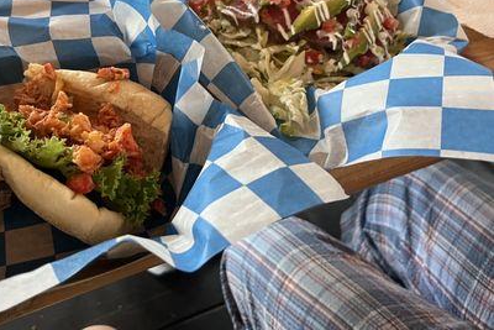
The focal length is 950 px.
Under 58in from the camera, the checkered food basket liner at [371, 98]? True or false?
true
Checking: how far is the toasted bun at [58, 193] from my camera right now in inches? Roughly is fine.
26in
Estimate how far from the lens the curly lettuce at [61, 161] is. (in inches) Roughly is fine.
26in
From where this photo was taken, how far away is the spot at pixel [487, 43] in inches? Roughly is fine.
35in
Please tell me the depth of the spot at pixel [57, 247] as seen from the camera. (in inches) Roughly is fine.
26in
How far from the camera would you say the spot at pixel [27, 43] is in inches? Roughly is fine.
30in
Depth reading at the spot at pixel [152, 103] in inches? Roughly is fine.
28in
